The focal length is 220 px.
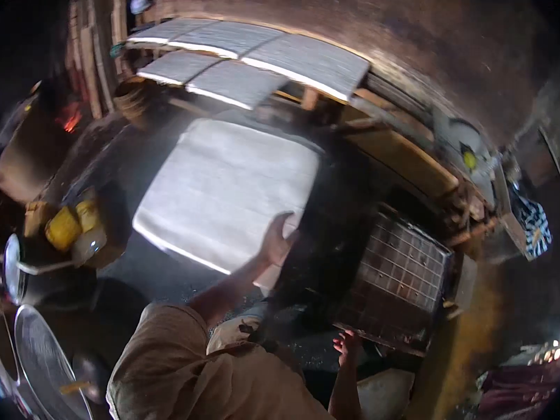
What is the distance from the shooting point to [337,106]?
1.37 metres

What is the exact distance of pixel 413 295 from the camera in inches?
31.33

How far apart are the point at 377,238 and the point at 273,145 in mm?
580

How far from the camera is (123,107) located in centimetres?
122.9

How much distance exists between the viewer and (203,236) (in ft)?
2.06

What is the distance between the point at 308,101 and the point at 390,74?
22.85 inches

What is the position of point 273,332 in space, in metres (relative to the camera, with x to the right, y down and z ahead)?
(-0.040, 0.784, 1.225)

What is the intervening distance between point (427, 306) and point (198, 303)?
97.1 cm

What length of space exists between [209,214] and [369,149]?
1315mm

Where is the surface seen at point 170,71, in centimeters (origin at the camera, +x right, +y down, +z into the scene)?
(-74.3, -96.0, 111.5)

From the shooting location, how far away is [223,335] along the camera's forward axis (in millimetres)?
464

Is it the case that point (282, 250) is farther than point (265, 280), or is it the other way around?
point (265, 280)

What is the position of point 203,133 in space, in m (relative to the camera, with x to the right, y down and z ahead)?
(-0.277, -0.279, 0.716)

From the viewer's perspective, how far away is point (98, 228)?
3.459 feet

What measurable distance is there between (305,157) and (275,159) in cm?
10.4

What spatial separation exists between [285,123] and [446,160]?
0.92 m

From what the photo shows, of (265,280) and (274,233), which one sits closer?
(274,233)

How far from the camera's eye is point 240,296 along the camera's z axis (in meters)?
0.43

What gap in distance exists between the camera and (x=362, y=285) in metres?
0.80

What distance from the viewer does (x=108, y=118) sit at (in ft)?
5.30
